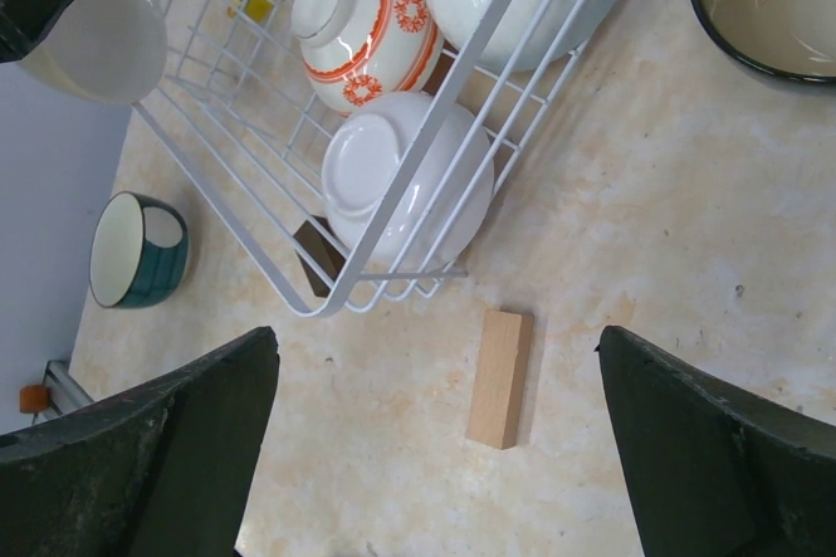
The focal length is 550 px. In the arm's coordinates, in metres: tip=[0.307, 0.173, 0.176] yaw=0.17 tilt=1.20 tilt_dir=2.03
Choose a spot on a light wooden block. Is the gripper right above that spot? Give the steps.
Light wooden block: at (502, 377)
Spot straight below the gripper: (632, 364)
Error right in the picture ≈ -0.069 m
Error up in the picture ≈ -0.005 m
Picture right, in the arm's axes = (cos(yaw), sin(yaw)) = (cos(0.17), sin(0.17)) = (0.986, 0.169)
Picture up, in the arm's axes = (-sin(yaw), cos(yaw)) = (-0.169, 0.986)
Move = error right · picture right + error up · picture up = -0.069 · (0.986, 0.169) + (-0.005) · (-0.169, 0.986) = (-0.067, -0.017) m
Goal = tip + move = (0.307, 0.173) + (-0.067, -0.017) = (0.240, 0.156) m
Distance to move = √((-0.067)² + (-0.017)²) = 0.069 m
Lined up (within 0.02 m)? 0.069 ≥ 0.02, so no
